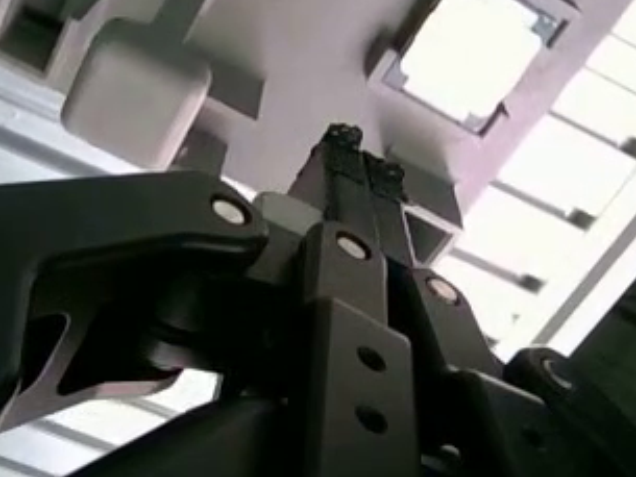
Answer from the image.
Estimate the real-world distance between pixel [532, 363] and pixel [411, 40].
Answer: ~219 millimeters.
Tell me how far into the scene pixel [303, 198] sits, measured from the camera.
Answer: ~153 millimeters.
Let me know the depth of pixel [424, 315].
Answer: ~118 millimeters.
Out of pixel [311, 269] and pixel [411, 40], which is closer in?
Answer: Pixel [311, 269].
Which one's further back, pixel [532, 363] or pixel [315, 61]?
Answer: Pixel [315, 61].
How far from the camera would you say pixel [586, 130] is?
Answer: ~358 millimeters.
